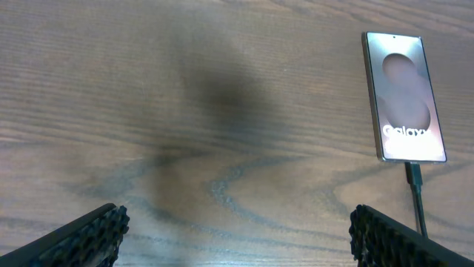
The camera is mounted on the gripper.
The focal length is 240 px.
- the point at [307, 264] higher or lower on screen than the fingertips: Lower.
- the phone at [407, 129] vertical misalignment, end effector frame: Down: 1.7 in.
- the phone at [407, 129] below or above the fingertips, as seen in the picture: Above.
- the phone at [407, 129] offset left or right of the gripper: Right: 7.6 in.
